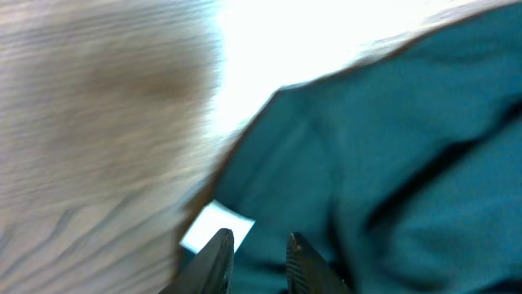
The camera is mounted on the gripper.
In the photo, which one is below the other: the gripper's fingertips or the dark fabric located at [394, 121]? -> The gripper's fingertips
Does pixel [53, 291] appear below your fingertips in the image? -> Yes
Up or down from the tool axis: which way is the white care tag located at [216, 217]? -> Down
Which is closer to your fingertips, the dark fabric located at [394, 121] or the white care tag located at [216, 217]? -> The white care tag
